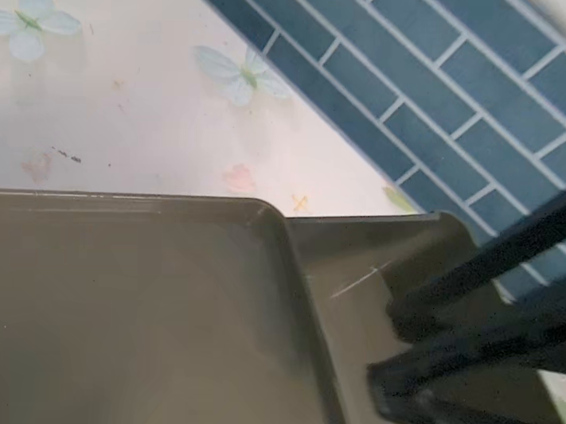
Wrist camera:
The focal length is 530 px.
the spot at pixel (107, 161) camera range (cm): 45
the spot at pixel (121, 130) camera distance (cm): 47
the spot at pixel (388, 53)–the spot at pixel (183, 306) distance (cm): 51
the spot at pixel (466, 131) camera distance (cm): 63
